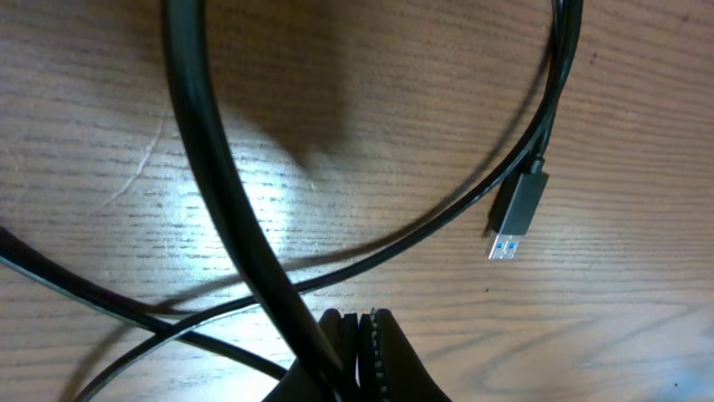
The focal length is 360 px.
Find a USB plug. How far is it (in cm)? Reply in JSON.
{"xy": [517, 201], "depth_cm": 14.5}
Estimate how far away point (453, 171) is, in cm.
13.4
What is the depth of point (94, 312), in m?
0.119
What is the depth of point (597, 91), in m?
0.135
